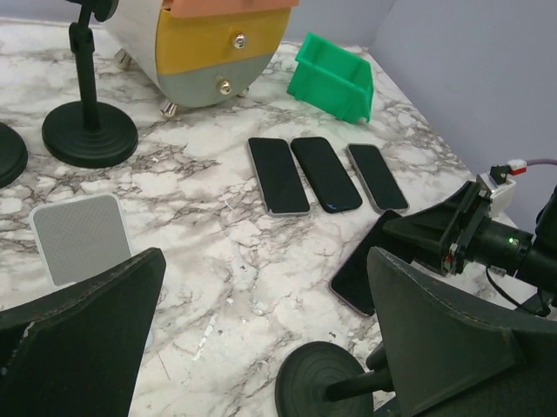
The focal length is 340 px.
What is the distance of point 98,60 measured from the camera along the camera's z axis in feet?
1.77

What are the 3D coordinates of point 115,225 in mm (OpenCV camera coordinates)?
(-141, 11, 287)

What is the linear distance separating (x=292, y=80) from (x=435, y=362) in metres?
0.63

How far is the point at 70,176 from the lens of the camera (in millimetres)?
411

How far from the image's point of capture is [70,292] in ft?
0.31

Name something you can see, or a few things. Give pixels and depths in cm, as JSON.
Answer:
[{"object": "table", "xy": [265, 261], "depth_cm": 44.1}]

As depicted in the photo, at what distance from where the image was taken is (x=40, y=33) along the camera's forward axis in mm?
530

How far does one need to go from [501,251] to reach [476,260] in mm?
31

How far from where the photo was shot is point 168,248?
0.41m

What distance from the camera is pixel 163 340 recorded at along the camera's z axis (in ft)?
1.14

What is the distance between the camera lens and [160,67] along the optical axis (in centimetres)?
41.9

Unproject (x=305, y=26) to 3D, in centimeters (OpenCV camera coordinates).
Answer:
(5.8, -44.1, 80.1)

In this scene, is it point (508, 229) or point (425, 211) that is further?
point (425, 211)

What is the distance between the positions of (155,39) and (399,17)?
2.325ft

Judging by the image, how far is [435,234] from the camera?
1.338 feet

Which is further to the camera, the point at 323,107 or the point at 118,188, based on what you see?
the point at 323,107

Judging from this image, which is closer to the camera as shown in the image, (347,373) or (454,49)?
(347,373)

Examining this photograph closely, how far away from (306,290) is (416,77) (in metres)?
0.68
